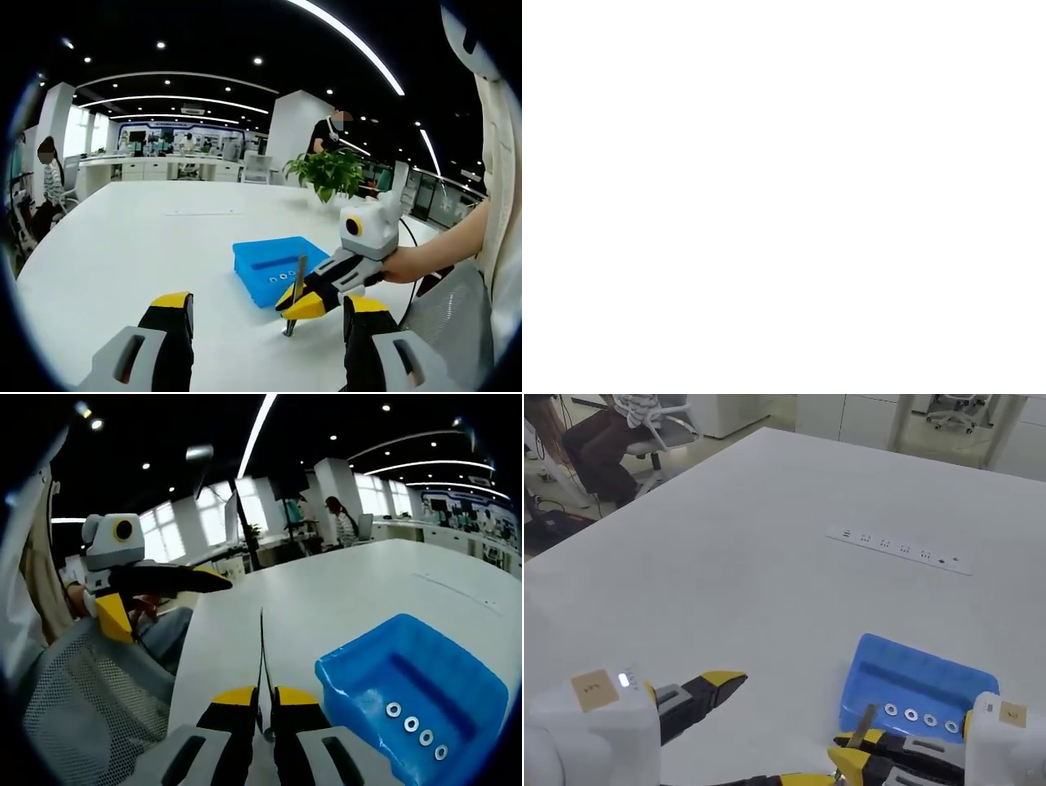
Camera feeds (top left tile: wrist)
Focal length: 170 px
The depth of the potted plant @ (326, 176) minus the depth of pixel (390, 223) comes out to 56.0 centimetres.
From the viewpoint of this photo, pixel (291, 266) is 35.6 centimetres away.
From the viewpoint of this photo, pixel (257, 179) is 300.8 centimetres away.
Of pixel (261, 204) and pixel (379, 263), the one in front from the camera's view is pixel (379, 263).
The range from the camera to pixel (322, 97) is 308.3 centimetres.
